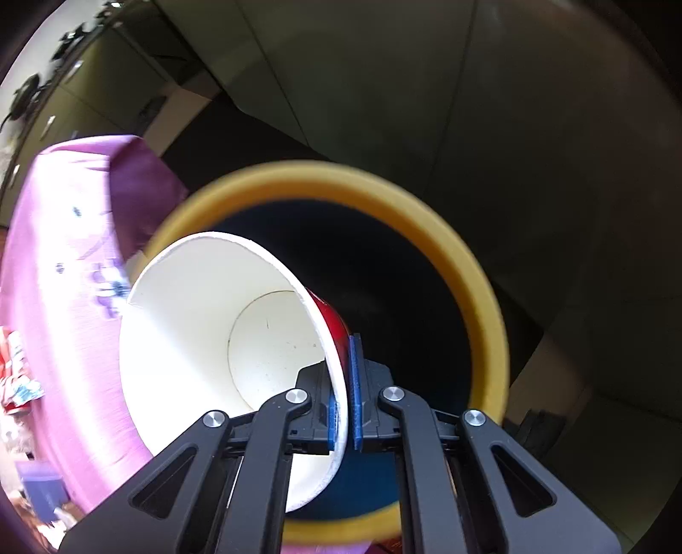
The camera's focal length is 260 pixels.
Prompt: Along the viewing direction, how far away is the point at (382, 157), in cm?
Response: That's 53.0 centimetres.

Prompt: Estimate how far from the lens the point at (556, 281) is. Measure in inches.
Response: Somewhere near 15.3 inches.

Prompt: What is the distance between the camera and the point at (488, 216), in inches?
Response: Around 16.9 inches.

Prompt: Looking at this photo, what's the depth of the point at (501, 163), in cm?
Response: Approximately 29.1 centimetres.

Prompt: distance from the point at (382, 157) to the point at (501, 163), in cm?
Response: Close to 29.3 centimetres.

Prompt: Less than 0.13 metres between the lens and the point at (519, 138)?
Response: no

